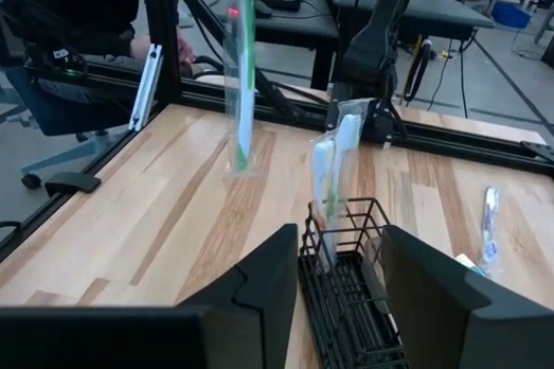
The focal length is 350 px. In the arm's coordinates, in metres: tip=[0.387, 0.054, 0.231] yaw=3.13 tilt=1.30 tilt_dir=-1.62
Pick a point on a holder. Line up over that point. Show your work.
Holder: pixel (355, 332)
Going straight down, the gripper lands: below the picture
Error right in the picture ≈ 0.067 m
Error up in the picture ≈ 0.101 m
Picture right, in the arm's axes = (cos(yaw), sin(yaw)) = (cos(3.13), sin(3.13)) = (-1.000, 0.012)
Picture up, in the arm's axes = (-sin(yaw), cos(yaw)) = (-0.012, -1.000)
Move = error right × picture right + error up × picture up = 0.067 × (-1.000, 0.012) + 0.101 × (-0.012, -1.000) = (-0.068, -0.100) m
Target = tip + move = (0.387, 0.054) + (-0.068, -0.100) = (0.319, -0.046) m
Distance to move = √((-0.068)² + (-0.100)²) = 0.121 m
Lined up before the move (within 0.02 m)? 0.121 ≥ 0.02, so no
